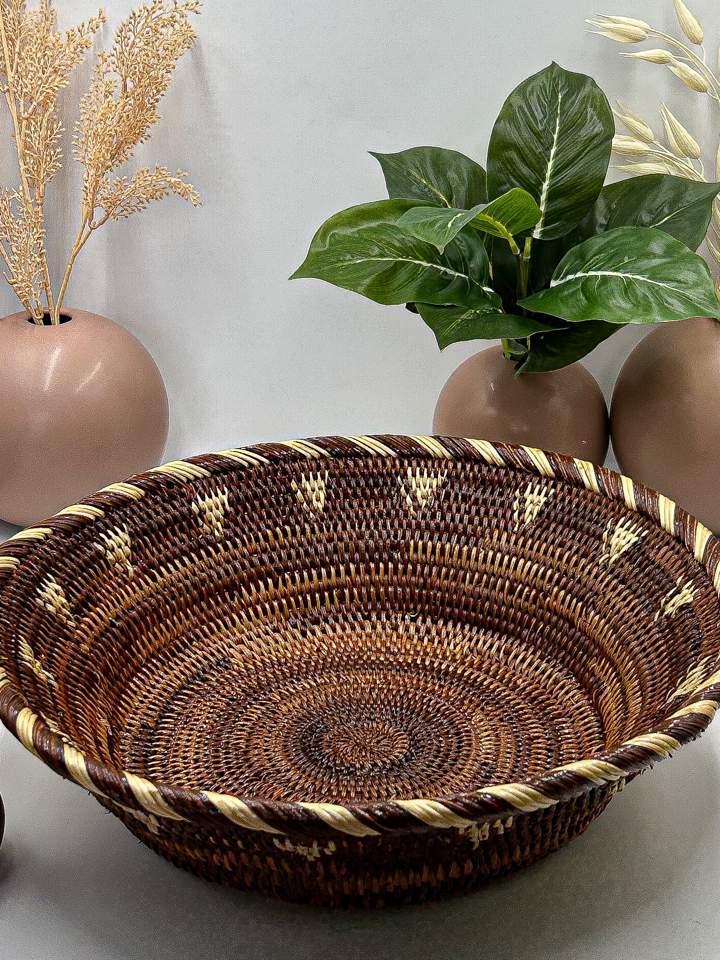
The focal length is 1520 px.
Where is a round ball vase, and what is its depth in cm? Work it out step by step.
Position in the image: (525, 406)
Endpoints: (440, 392), (606, 421)
Apparent size = sqrt((606 - 440)^2 + (421 - 392)^2) = 169 px
Actual size: about 11.7 cm
Depth = focal length * actual size / apparent size = 1520 * 11.7 / 169 = 105.2 cm
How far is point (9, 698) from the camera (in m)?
0.761
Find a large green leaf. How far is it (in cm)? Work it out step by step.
Position in the image: (404, 268)
Endpoints: (306, 258), (487, 278)
Apparent size = sqrt((487 - 306)^2 + (278 - 258)^2) = 182 px
Actual size: about 11.8 cm
Depth = focal length * actual size / apparent size = 1520 * 11.8 / 182 = 98.5 cm
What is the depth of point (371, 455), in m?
0.983
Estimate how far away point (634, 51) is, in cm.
107.8
